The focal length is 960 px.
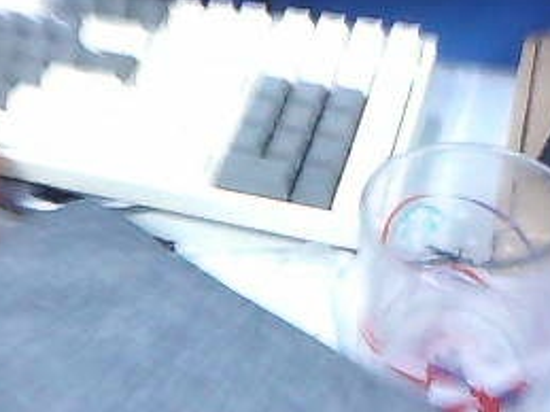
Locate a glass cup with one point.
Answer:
(468, 277)

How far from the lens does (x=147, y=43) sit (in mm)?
512

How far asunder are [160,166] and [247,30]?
105 millimetres

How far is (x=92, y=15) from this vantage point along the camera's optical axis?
1.733 feet

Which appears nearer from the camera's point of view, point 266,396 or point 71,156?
point 266,396

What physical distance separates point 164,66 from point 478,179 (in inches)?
7.45

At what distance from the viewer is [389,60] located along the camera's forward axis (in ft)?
1.606

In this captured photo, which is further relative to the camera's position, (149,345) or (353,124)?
(353,124)

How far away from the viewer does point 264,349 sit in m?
0.364

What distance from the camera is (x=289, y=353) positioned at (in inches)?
14.26

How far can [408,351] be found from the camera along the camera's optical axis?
35.3 cm

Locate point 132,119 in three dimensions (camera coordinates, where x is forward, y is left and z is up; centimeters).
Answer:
(47.4, 7.1, 4.3)

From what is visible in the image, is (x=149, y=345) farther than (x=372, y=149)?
No

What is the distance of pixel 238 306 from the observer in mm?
381

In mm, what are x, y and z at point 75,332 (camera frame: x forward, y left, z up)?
(374, 77, -49)

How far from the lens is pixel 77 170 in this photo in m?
0.455

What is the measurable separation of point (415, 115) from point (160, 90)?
12.8 cm

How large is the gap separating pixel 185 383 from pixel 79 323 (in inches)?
2.08
